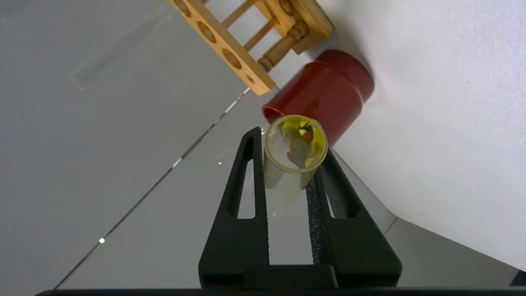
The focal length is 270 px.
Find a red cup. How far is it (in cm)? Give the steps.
Pixel: (326, 93)
Edges: (296, 74), (348, 127)
Span in pixels = sqrt((348 - 296)^2 + (127 - 74)^2) = 74 px
True span ≈ 7.3 cm
Depth = focal length * true span / span in pixels = 270 * 7.3 / 74 = 26.6 cm
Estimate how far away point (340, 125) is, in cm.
25.3
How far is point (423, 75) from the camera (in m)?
0.209
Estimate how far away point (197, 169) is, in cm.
43.5
